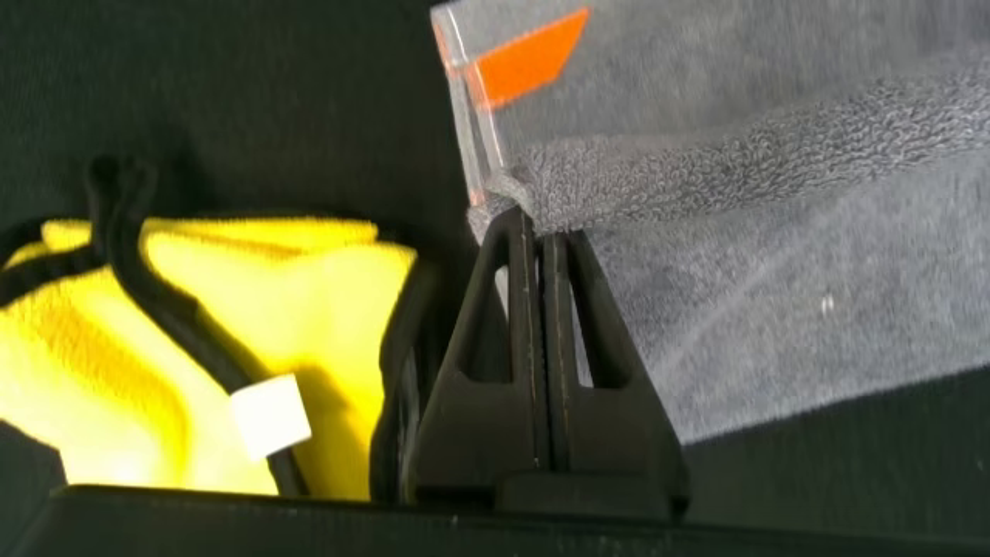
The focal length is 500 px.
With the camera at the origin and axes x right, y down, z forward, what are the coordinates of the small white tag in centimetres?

(-7.6, 4.4, 17.3)

